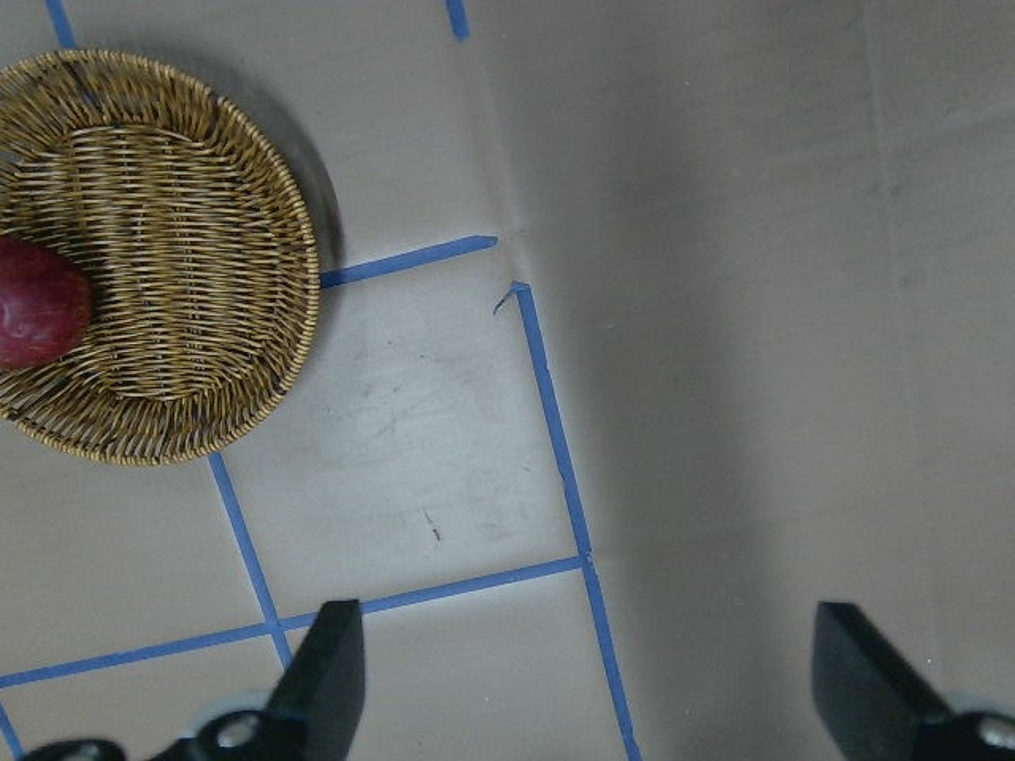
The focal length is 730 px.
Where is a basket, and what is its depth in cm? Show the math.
Location: (176, 270)
Opposite edges: (160, 64), (160, 463)
Size in the image = 463 − 64 = 399 px
Physical size ≈ 24.4 cm
Depth = focal length × physical size ÷ size in the image = 730 × 24.4 ÷ 399 = 44.6 cm
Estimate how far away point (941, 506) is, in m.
0.513
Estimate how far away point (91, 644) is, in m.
0.541
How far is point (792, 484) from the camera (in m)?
0.510
